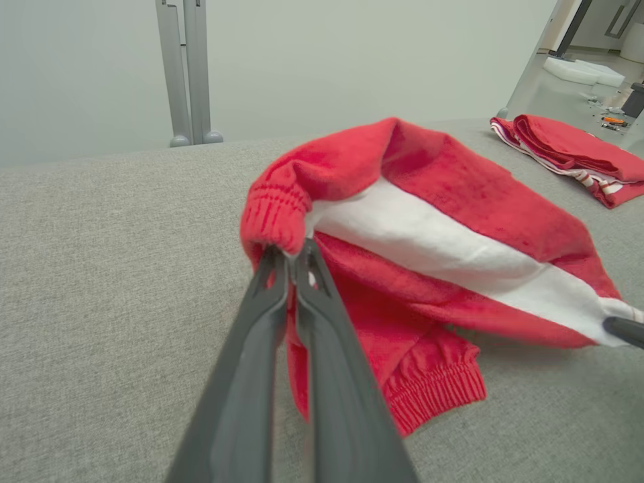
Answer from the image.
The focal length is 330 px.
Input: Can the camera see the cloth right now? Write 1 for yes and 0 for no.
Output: 1
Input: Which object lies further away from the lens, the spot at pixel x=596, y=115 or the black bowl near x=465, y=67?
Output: I don't see the black bowl anywhere in the frame.
